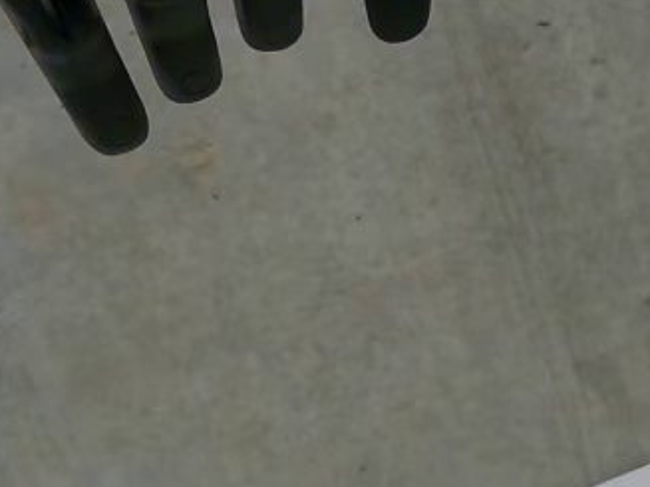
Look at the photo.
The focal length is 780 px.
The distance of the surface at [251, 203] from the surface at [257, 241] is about 0.033 metres.
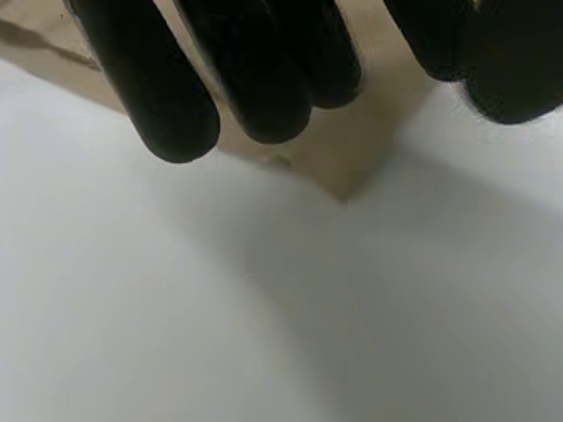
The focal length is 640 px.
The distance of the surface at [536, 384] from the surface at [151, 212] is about 0.140 metres.
